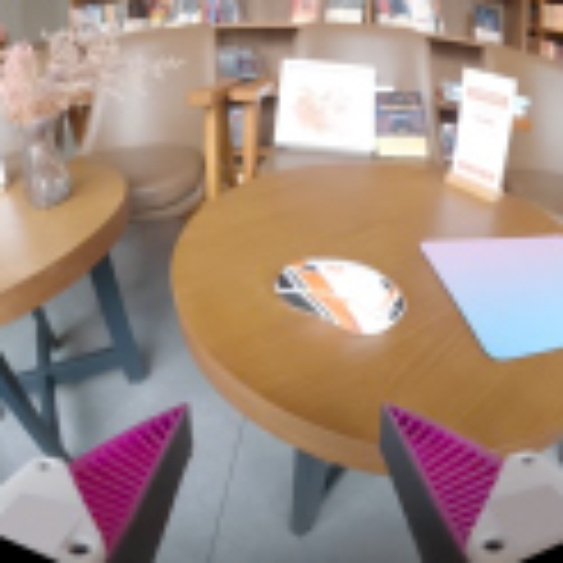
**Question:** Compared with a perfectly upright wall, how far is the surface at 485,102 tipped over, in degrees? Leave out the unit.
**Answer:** 0

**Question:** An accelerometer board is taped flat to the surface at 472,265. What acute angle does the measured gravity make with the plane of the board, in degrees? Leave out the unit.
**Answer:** 88

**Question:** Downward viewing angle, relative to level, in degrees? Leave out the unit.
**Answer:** 36

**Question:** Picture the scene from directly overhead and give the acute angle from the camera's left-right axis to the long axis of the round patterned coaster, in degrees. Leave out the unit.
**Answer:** 32

